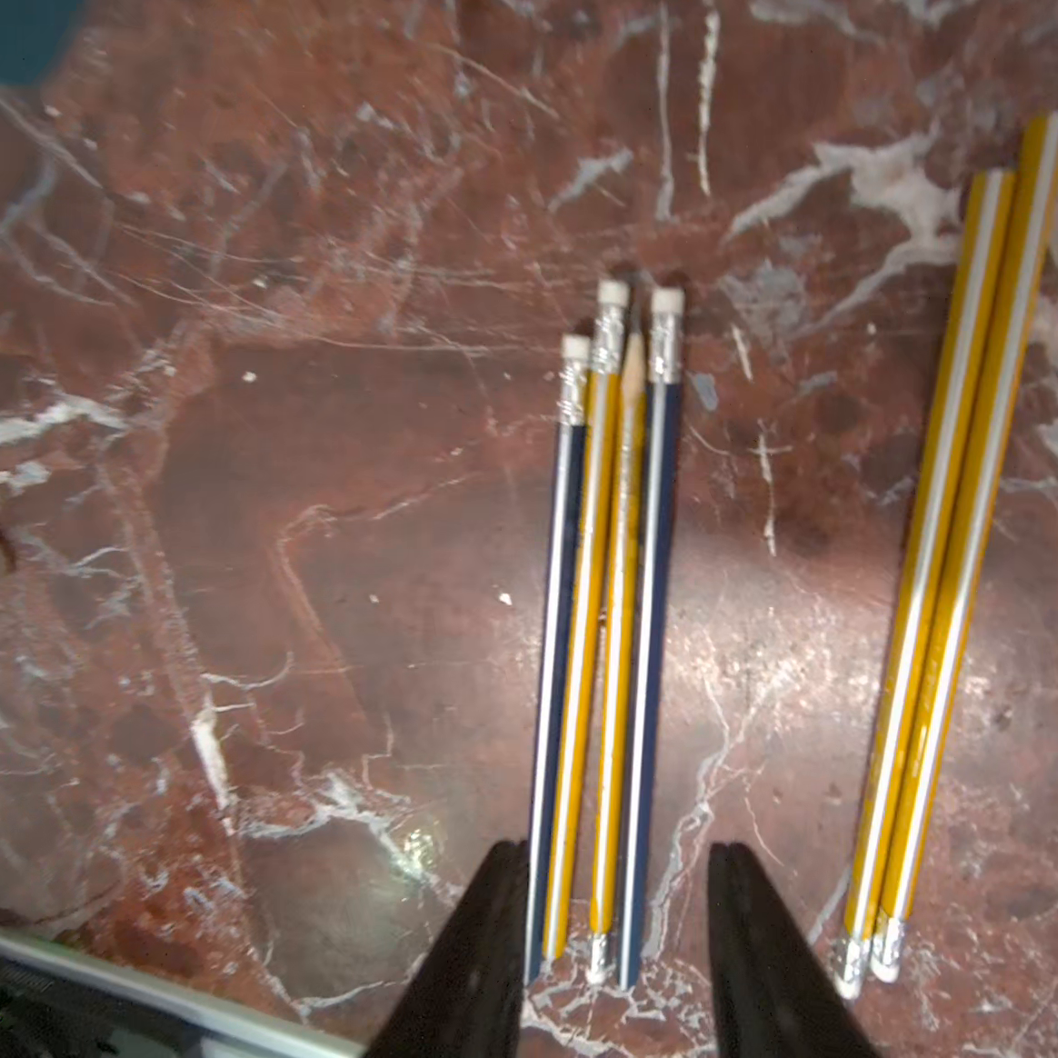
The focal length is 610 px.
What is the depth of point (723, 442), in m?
0.15
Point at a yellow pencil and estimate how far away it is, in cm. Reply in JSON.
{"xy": [627, 495], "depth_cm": 15.2}
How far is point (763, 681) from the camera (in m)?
0.16
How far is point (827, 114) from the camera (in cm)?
12.6
